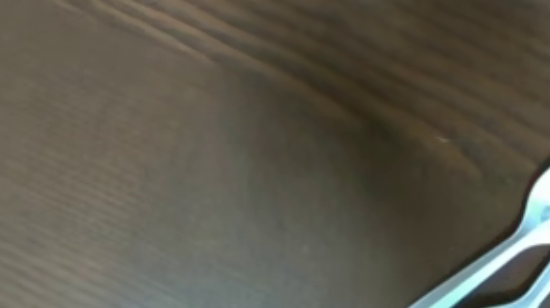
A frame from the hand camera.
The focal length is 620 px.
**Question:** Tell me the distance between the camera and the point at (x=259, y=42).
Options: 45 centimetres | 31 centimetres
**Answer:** 31 centimetres

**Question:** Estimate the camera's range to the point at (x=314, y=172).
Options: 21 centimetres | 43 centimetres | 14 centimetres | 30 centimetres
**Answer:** 30 centimetres

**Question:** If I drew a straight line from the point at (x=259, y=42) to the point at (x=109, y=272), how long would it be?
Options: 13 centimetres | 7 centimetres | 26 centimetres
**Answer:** 13 centimetres

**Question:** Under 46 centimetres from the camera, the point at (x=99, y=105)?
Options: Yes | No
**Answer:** Yes

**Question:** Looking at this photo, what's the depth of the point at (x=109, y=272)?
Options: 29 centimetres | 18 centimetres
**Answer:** 29 centimetres

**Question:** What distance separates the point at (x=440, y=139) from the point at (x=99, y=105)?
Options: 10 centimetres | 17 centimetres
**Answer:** 17 centimetres

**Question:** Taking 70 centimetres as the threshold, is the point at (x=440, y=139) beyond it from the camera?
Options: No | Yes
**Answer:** No

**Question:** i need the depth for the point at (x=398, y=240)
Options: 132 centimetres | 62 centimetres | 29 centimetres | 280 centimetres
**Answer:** 29 centimetres

